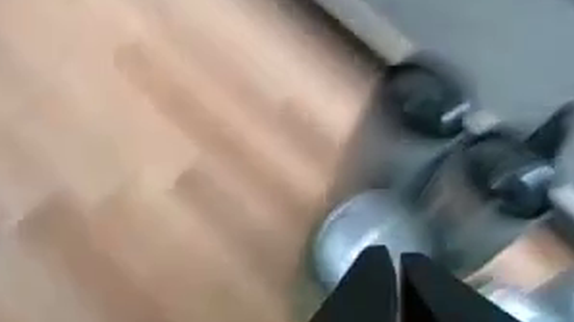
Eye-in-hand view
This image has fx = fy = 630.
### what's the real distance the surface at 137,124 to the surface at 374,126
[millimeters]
About 219 millimeters, straight-line.

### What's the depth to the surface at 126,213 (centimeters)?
44.2 centimeters.

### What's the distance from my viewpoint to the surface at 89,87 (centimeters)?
Maybe 48.4 centimeters.

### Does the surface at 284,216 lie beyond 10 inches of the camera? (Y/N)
Y

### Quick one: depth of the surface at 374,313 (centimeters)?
The depth is 7.8 centimeters.

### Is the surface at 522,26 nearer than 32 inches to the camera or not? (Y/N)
N

